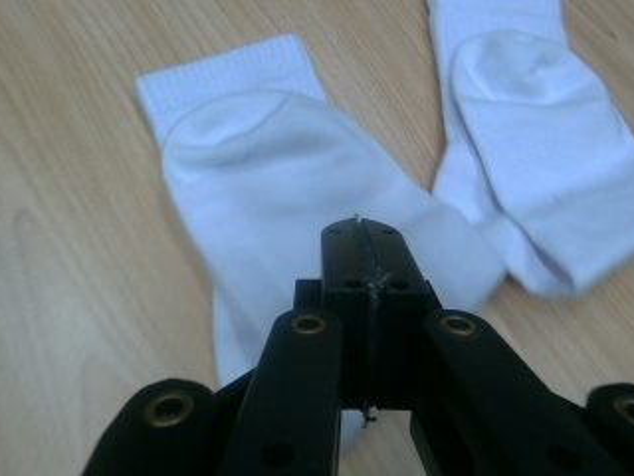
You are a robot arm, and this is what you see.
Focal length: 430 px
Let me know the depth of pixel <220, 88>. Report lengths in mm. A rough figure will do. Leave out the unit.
177

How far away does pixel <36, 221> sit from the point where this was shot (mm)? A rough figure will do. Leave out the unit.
150

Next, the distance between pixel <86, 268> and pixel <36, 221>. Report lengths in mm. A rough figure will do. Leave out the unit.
26

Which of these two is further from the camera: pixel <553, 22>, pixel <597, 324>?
pixel <553, 22>

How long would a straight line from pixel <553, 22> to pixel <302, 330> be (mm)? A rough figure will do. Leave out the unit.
224

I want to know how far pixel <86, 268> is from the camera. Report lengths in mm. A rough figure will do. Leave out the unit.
146

